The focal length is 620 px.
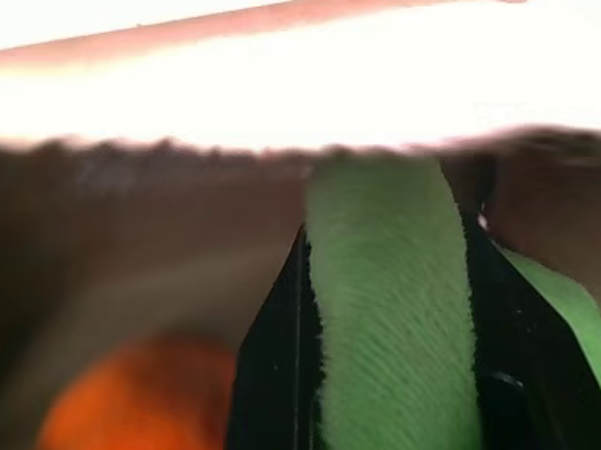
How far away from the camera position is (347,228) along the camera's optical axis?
0.232 feet

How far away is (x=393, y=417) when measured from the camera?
0.065 m

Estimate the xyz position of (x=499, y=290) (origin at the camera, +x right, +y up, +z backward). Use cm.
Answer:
(2.2, -0.7, -6.8)

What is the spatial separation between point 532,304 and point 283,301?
0.027 m

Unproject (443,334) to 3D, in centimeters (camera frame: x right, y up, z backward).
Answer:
(1.6, -1.2, -6.9)

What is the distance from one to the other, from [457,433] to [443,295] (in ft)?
0.048

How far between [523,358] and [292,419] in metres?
0.024

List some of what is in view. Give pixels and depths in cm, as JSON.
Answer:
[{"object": "lime-green plush toy", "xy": [389, 341], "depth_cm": 6.7}]

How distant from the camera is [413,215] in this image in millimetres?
71

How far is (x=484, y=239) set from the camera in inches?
2.83

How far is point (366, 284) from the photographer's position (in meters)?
0.068

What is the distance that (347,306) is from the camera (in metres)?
0.067

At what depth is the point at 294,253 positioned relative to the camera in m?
0.072

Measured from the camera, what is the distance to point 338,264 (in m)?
0.069
